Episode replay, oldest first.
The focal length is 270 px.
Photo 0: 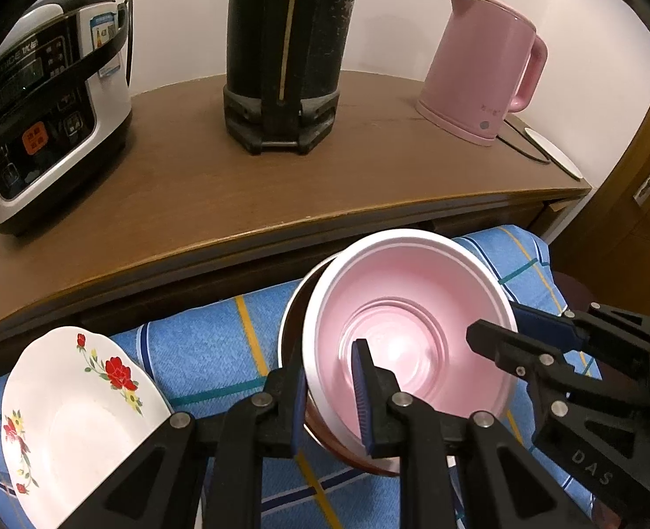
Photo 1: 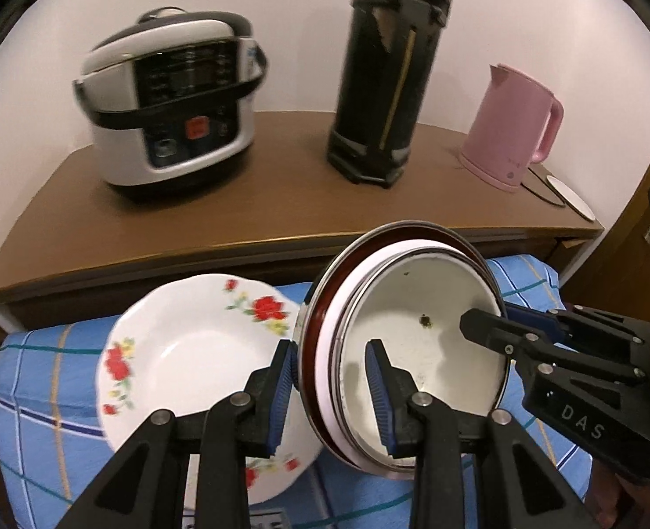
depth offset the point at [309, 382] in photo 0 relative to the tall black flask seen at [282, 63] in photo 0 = -0.046 m
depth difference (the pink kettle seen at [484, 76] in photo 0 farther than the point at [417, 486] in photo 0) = 0.178 m
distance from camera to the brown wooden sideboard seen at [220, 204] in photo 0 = 0.166 m
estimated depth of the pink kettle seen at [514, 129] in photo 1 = 0.303 m
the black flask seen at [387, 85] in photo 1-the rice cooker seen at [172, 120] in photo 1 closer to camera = the rice cooker
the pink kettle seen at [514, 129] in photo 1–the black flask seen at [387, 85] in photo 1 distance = 0.251 m
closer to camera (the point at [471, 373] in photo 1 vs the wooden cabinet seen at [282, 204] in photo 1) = the point at [471, 373] in photo 1
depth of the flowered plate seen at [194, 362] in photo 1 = 0.172 m
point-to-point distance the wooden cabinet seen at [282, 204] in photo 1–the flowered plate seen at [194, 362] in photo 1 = 0.167 m
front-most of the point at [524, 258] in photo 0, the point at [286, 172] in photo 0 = the point at [286, 172] in photo 0
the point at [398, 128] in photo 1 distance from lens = 0.253 m
